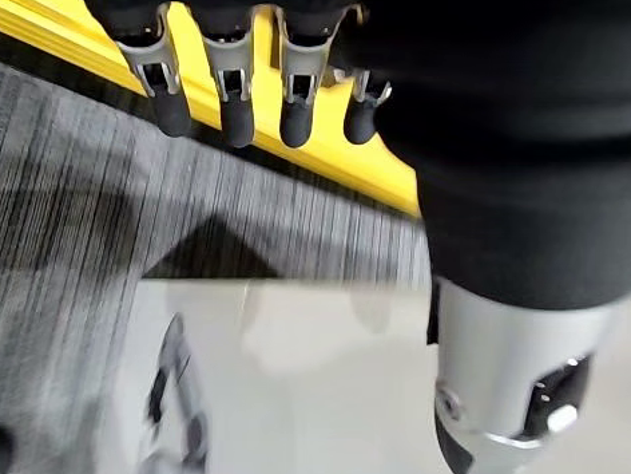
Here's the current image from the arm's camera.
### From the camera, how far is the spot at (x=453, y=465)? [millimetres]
That's 117 mm.

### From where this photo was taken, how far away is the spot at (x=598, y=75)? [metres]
0.05 m or so.

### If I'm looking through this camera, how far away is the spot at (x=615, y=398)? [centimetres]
I'd say 12 cm.

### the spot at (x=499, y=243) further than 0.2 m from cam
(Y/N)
N

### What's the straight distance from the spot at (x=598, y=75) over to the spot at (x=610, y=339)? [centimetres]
Roughly 11 cm.

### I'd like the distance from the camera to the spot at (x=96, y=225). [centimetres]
Depth: 54 cm.

